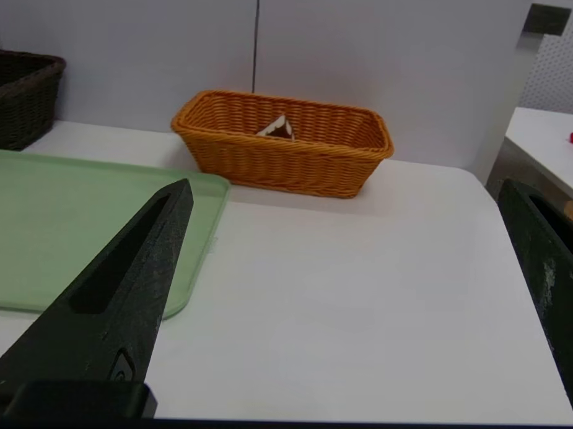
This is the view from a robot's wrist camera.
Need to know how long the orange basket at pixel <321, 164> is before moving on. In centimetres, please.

26.6 cm.

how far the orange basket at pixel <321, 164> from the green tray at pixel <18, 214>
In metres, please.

0.353 m.

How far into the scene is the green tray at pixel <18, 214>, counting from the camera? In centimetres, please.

44.0 cm.

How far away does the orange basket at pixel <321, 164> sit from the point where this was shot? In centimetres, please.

52.4 cm.

